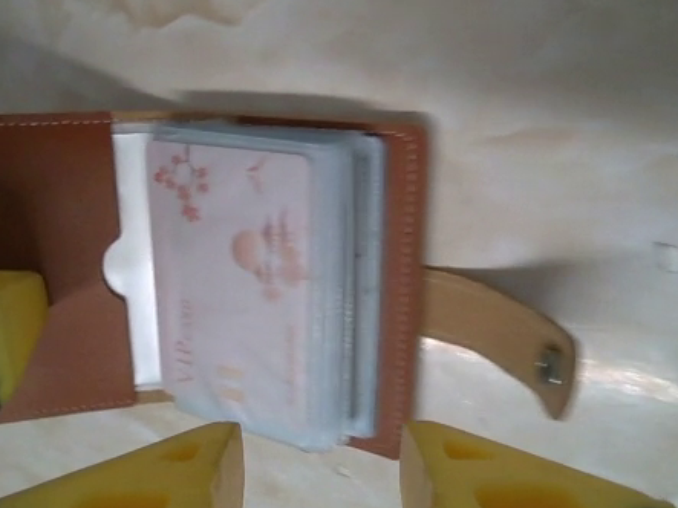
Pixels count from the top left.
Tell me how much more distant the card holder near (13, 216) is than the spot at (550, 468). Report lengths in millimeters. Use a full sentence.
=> The additional distance from the camera to the card holder near (13, 216), beyond the spot at (550, 468), is 107 mm.
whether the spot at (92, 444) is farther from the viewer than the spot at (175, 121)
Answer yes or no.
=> yes
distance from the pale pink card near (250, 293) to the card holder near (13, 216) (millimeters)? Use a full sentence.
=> The segment joining the pale pink card near (250, 293) and the card holder near (13, 216) has a length of 77 mm.
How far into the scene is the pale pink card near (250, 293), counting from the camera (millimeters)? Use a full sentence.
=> The camera depth at the pale pink card near (250, 293) is 184 mm.
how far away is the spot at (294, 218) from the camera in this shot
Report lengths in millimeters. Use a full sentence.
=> The distance between the lens and the spot at (294, 218) is 171 mm.
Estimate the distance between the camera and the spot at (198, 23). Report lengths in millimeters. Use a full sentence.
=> The depth of the spot at (198, 23) is 176 mm.
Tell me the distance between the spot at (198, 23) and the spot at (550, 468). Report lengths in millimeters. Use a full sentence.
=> Taking depth into account, the spot at (198, 23) and the spot at (550, 468) are 155 mm apart.
